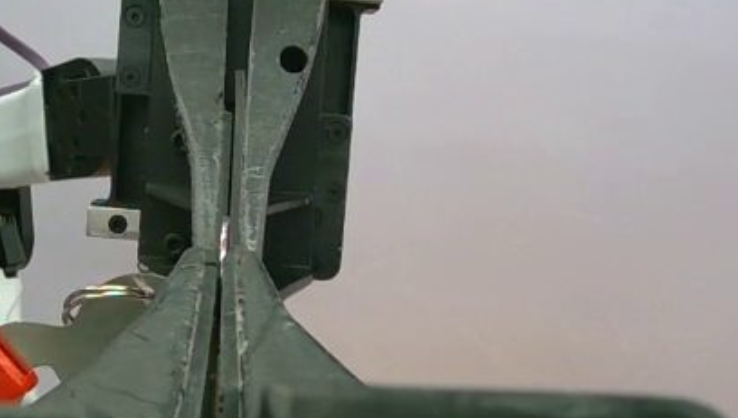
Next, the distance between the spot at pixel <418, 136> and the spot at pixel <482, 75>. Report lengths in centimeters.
It's about 8.3 centimeters.
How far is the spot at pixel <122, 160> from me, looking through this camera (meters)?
The camera is 0.231 meters from the spot at pixel <122, 160>.
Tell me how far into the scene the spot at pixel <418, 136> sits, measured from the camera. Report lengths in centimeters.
Around 77.7 centimeters.
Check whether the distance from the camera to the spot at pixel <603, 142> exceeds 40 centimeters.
yes
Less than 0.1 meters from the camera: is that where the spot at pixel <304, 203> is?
no
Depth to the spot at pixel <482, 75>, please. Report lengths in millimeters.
I'd estimate 769 millimeters.
